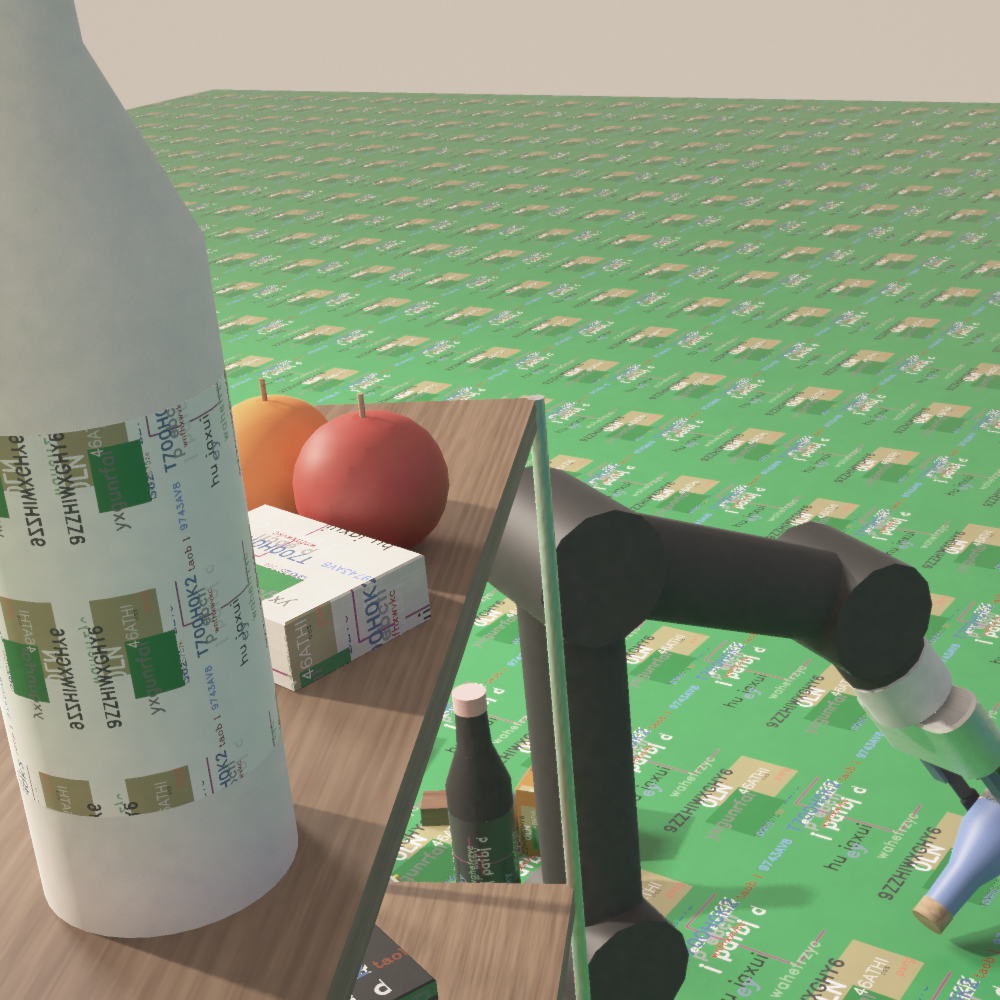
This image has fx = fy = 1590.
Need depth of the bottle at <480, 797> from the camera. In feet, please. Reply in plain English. The scene depth at the bottle at <480, 797> is 4.6 ft.
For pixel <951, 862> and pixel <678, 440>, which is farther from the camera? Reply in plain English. From the camera's viewpoint, the farther of pixel <951, 862> and pixel <678, 440> is pixel <678, 440>.
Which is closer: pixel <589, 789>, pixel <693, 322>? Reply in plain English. Of pixel <693, 322> and pixel <589, 789>, the one nearer the lens is pixel <589, 789>.
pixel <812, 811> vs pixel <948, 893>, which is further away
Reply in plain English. Comparing pixel <948, 893> and pixel <812, 811>, the more distant object is pixel <812, 811>.
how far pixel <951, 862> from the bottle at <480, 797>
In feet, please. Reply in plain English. The vector from pixel <951, 862> to the bottle at <480, 797> has a length of 1.4 ft.
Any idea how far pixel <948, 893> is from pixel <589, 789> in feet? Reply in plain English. Between pixel <948, 893> and pixel <589, 789>, the distance is 1.4 ft.
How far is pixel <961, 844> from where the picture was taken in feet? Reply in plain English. The scene depth at pixel <961, 844> is 4.5 ft.
